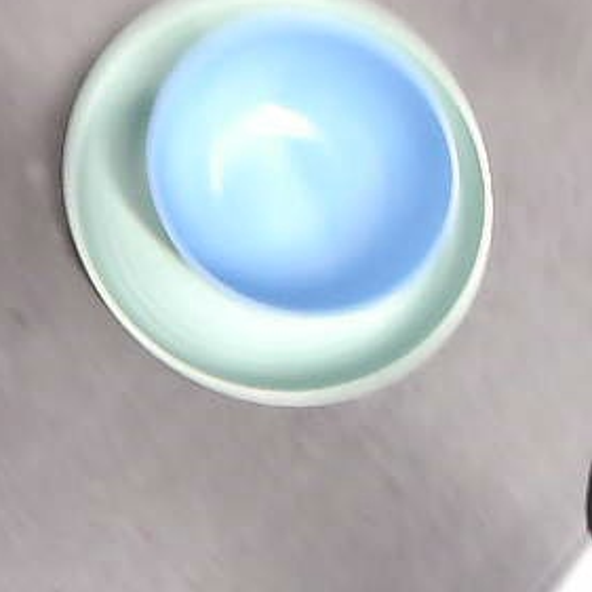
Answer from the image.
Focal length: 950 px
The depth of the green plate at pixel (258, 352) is 43.8 cm.
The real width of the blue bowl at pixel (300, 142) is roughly 13.6 cm.
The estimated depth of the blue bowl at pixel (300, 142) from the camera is 47.3 cm.
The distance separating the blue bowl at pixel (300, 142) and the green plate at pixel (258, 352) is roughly 10.9 cm.
